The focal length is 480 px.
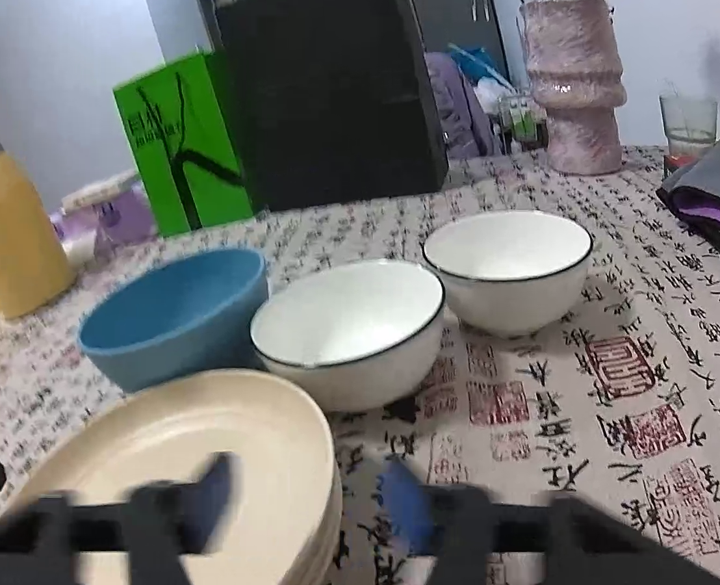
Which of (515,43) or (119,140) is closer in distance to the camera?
(515,43)

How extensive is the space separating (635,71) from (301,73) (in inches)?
38.00

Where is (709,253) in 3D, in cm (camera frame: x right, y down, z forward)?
(32.7, -4.6, 36.3)

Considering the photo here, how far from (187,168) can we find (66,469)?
56.5 centimetres

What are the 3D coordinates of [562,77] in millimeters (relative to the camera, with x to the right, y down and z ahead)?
(270, -289, 554)

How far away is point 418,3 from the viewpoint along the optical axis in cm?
278.5

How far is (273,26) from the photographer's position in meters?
0.593

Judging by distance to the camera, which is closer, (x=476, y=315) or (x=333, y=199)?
(x=476, y=315)

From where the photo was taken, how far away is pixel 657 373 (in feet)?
0.835

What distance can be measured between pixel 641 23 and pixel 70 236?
1.370 meters

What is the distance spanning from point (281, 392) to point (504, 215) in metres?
0.230

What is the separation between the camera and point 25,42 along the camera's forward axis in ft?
8.405

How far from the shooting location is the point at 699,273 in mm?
347

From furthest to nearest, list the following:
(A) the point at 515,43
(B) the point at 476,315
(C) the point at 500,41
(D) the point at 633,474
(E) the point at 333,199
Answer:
(C) the point at 500,41 > (A) the point at 515,43 > (E) the point at 333,199 > (B) the point at 476,315 > (D) the point at 633,474

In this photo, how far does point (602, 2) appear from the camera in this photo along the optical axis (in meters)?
0.496

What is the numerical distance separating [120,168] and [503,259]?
330.2 cm

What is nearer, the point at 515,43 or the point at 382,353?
the point at 382,353

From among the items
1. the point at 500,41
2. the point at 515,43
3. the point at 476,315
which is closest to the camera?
the point at 476,315

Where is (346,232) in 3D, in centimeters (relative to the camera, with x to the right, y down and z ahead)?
(-1.6, -7.3, 58.2)

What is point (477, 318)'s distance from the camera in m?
0.306

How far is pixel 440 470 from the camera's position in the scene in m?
0.231

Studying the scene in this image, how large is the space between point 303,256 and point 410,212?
0.500 feet

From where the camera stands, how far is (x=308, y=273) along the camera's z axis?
501 mm
